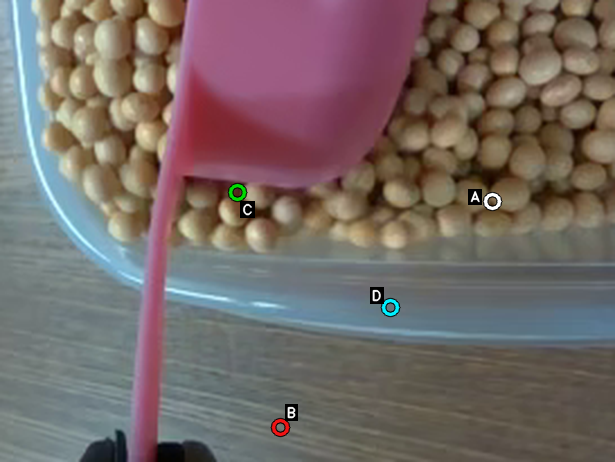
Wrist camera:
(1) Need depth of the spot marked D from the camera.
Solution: The spot marked D is at a depth of 13.0 centimeters.
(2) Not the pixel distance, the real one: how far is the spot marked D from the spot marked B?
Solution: The spot marked D and the spot marked B sit about 10.3 centimeters from each other.
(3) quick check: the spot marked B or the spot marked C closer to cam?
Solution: Looking at the spot marked B and the spot marked C, the camera sits closer to the spot marked C.
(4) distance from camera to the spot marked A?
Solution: From the viewpoint of this photo, the spot marked A is 14.5 centimeters away.
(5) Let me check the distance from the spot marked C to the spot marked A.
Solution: The vector from the spot marked C to the spot marked A has a length of 4.7 centimeters.
